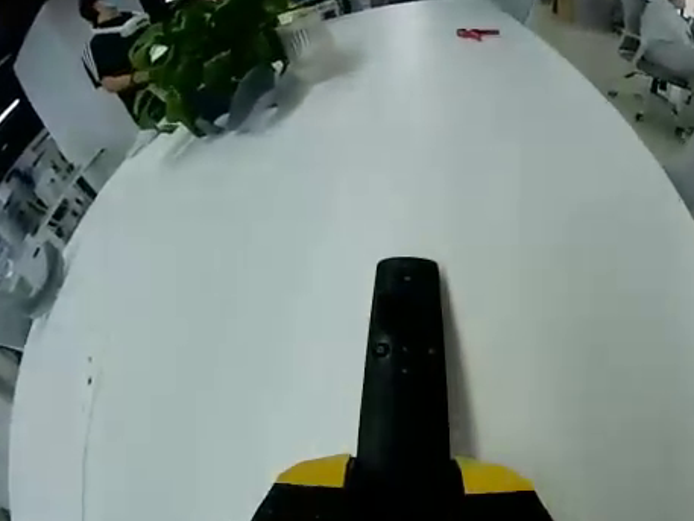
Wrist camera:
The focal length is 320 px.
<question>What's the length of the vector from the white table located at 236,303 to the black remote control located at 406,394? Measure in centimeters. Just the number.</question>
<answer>17.2</answer>
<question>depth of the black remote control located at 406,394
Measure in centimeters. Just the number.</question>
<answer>11.4</answer>
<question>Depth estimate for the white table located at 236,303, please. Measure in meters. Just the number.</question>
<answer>0.243</answer>
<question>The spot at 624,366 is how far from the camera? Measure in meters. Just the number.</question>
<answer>0.120</answer>
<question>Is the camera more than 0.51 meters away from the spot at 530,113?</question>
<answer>No</answer>
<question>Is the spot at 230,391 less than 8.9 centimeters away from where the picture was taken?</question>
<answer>No</answer>
